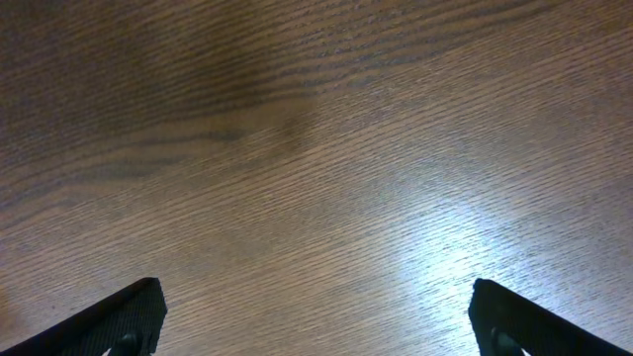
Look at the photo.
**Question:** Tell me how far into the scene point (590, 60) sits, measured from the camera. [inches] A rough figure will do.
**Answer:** 7 in

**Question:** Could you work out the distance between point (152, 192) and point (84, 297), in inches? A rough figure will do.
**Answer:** 3 in

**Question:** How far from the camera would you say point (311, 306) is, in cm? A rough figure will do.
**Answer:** 19 cm

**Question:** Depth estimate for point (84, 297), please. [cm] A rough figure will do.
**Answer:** 18 cm

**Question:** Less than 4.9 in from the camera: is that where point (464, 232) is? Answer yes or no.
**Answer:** no

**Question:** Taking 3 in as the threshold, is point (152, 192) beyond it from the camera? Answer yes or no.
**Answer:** yes

